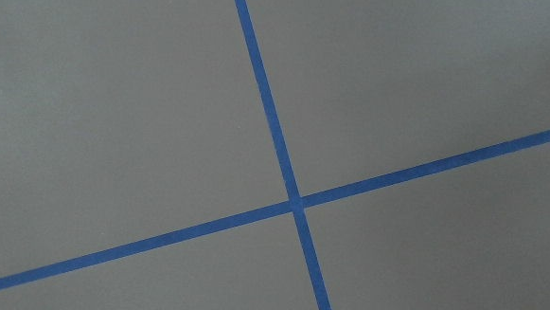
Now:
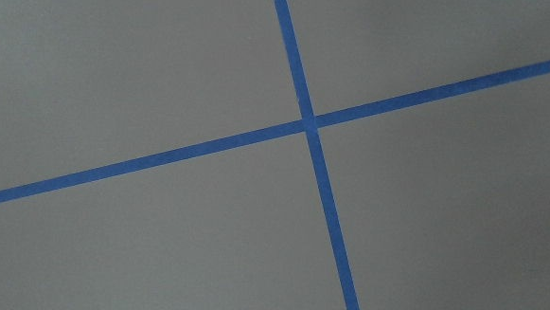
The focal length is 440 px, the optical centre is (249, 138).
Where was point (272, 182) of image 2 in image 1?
[263, 262]
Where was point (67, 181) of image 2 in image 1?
[70, 265]
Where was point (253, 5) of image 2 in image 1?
[241, 99]
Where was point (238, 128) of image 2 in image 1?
[229, 210]
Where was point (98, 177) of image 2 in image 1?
[100, 261]
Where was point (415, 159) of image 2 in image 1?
[397, 236]
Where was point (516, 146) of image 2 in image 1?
[493, 221]
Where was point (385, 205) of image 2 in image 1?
[373, 282]
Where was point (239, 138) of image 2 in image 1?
[231, 220]
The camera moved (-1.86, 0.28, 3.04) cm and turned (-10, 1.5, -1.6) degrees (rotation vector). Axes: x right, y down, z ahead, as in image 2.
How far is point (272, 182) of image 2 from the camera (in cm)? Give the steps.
In image 1: (263, 262)
Lens distortion: small
Corrected for the turn = (263, 262) rotated by (10, -1.5, 1.6) degrees = (249, 182)
Parallax in x = 249 - 272 = -23 px
Pixels from centre = 249 - 249 = 0 px
Depth = (focal length * move right - pixels from centre * move ahead) / parallax = (440 * (-1.86) - 0 * 3.04) / (-23) = (-818.4 - 0) / (-23) = -818.4 / (-23) = 35.6 cm
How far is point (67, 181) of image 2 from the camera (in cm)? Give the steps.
In image 1: (70, 265)
Lens distortion: small
Corrected for the turn = (70, 265) rotated by (10, -1.5, 1.6) degrees = (60, 181)
Parallax in x = 60 - 67 = -7 px, too small to triangulate
Depth by eye: about 36.6 cm
